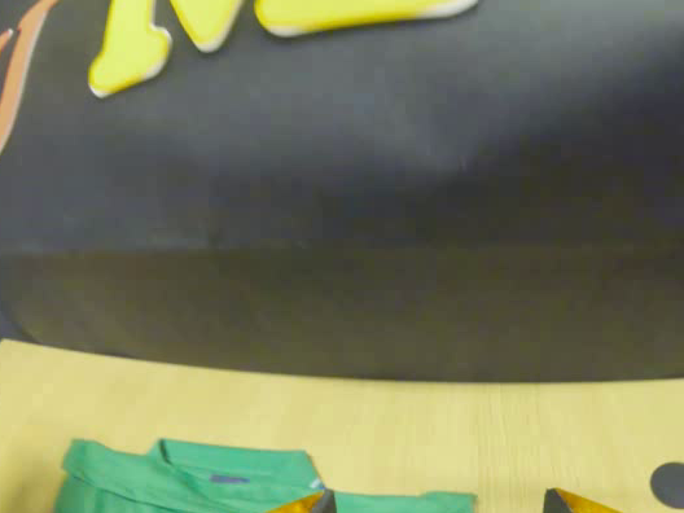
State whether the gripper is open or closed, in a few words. The gripper is open.
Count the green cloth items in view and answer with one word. One
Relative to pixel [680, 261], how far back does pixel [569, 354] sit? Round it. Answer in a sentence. The range offset of pixel [569, 354] beyond pixel [680, 261] is 9 cm.
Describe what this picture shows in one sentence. A large black object with yellow raised shapes fills the upper part of the view, above a light wooden surface with a folded green cloth item and a dark round spot, while orange-and-black gripper tips show at the bottom edge.
